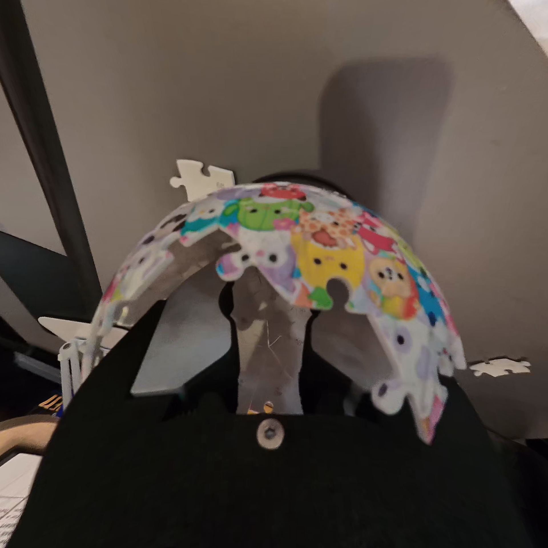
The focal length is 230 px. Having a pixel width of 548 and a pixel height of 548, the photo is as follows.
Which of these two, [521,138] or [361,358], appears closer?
[361,358]

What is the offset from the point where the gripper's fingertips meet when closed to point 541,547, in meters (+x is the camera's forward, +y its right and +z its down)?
(0.113, 0.300, 0.314)

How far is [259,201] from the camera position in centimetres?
6.0

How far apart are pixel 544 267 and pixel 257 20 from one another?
0.609 ft

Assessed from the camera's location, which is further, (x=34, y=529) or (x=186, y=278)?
(x=186, y=278)

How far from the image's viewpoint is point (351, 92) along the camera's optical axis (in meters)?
0.091

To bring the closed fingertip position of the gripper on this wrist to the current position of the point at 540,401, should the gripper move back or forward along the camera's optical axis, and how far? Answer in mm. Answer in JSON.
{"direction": "forward", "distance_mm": 91}

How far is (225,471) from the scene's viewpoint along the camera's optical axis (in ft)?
0.144

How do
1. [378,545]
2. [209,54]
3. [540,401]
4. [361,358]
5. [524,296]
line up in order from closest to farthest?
[378,545]
[361,358]
[209,54]
[524,296]
[540,401]

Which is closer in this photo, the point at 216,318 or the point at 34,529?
the point at 34,529

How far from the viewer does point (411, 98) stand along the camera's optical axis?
0.291 feet

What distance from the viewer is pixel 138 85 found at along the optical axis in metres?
0.102

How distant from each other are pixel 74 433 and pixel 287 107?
12.8 centimetres

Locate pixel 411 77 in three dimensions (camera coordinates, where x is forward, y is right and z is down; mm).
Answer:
(85, 51, -72)

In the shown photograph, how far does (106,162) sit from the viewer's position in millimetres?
133

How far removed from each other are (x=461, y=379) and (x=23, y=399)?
0.828m

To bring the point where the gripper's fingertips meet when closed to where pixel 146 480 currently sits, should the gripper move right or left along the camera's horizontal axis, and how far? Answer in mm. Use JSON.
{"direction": "left", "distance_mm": 22}

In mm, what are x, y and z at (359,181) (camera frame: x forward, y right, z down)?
(115, 43, -46)

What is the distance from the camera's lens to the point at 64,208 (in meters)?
0.166

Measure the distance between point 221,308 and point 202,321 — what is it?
10 mm

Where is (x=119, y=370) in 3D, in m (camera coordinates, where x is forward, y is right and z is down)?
(0.066, -0.044, 0.028)

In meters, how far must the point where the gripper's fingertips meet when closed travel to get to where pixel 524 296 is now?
0.162

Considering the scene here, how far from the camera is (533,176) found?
9.9 cm

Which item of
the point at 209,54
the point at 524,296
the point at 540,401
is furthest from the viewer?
the point at 540,401

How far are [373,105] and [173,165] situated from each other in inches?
4.00

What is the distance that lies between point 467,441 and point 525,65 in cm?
11.8

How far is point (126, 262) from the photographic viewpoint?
0.065 m
